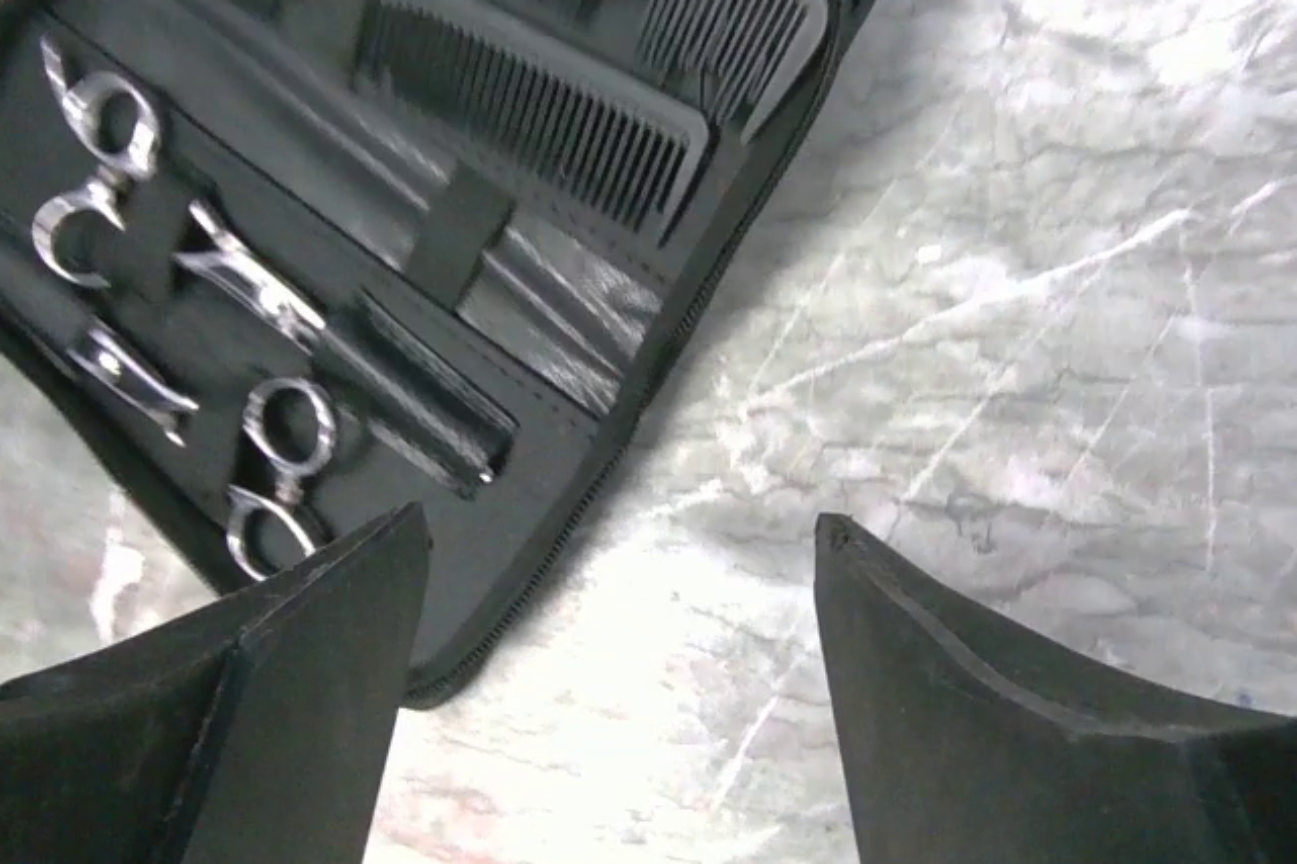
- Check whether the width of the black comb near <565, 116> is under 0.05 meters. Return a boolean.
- True
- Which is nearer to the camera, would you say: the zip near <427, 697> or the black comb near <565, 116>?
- I'd say the black comb.
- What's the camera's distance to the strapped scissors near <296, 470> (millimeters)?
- It's 217 millimeters away.
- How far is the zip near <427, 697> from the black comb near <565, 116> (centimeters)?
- My estimate is 14.3 centimeters.
